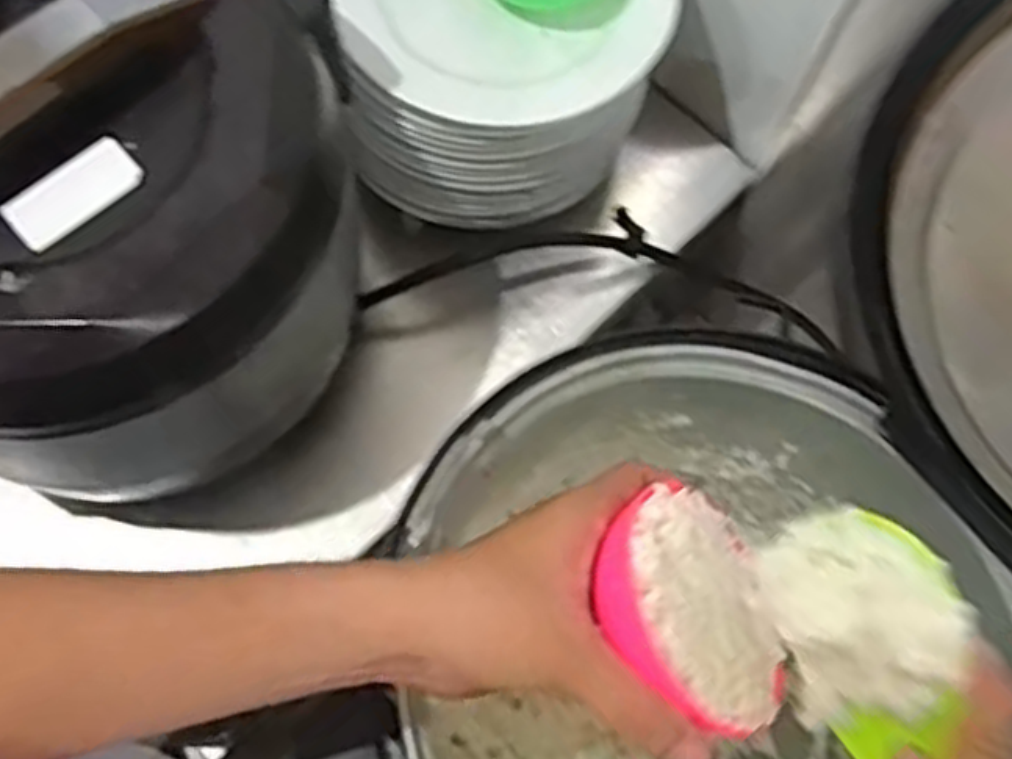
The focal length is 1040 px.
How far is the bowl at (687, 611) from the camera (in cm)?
45.0
